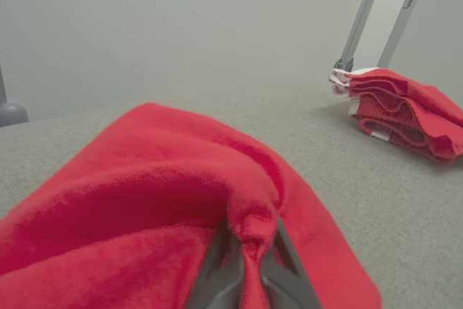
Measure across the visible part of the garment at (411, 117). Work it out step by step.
Physical span ≈ 6.3 cm
Edge pixels: (400, 145), (425, 85)
Apparent span = sqrt((425 - 400)^2 + (145 - 85)^2) = 65 px
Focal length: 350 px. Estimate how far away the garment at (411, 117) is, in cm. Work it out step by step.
Distance from the camera = focal length * physical span / apparent span = 350 * 6.3 / 65 = 33.9 cm
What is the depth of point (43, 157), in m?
0.245
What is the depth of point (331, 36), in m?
1.079
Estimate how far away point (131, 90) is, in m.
0.671
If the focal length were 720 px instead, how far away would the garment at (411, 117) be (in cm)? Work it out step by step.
Distance from the camera = focal length * physical span / apparent span = 720 * 6.3 / 65 = 69.8 cm
